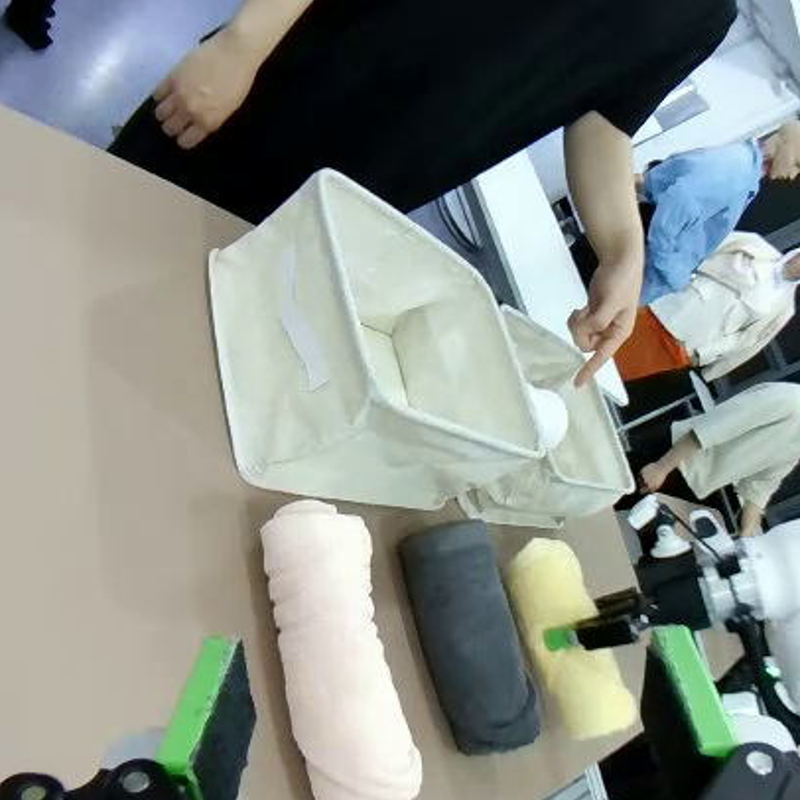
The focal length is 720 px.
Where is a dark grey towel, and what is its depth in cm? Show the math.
Location: (485, 688)
Edge pixels: (438, 529), (502, 750)
Size in pixels = sqrt((502 - 438)**2 + (750 - 529)**2) = 230 px
Actual size ~ 19.6 cm
Depth = focal length * actual size / size in pixels = 720 * 19.6 / 230 = 61.4 cm
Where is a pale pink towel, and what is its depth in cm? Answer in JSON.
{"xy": [353, 737], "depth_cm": 41.4}
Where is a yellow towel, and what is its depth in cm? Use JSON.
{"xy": [582, 678], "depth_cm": 70.1}
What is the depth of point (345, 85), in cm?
61.2
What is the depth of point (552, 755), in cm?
72.6
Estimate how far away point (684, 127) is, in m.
3.92
